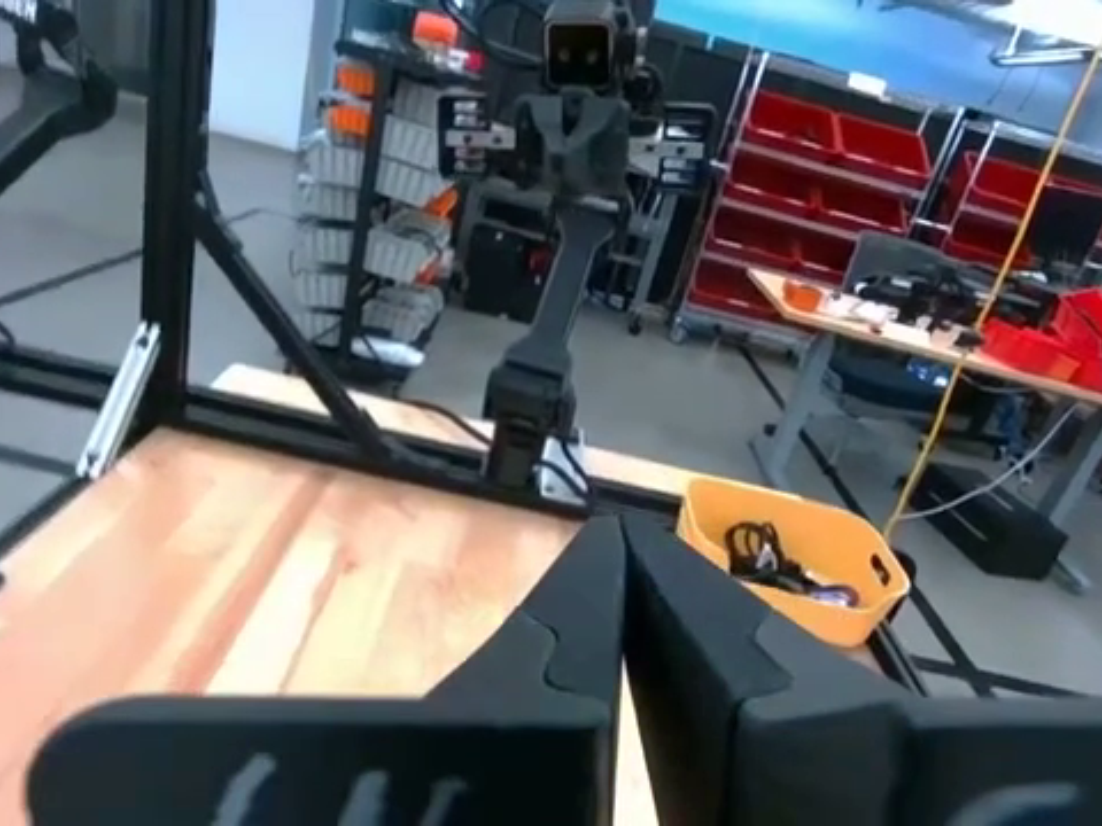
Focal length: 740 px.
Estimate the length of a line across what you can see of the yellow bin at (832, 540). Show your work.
True size: about 20.9 cm
Opposite edges: (693, 479), (890, 611)
Size in the image = sqrt((890 - 693)^2 + (611 - 479)^2) = 237 px
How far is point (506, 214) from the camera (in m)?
3.865
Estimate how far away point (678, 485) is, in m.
0.869
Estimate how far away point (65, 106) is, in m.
0.739
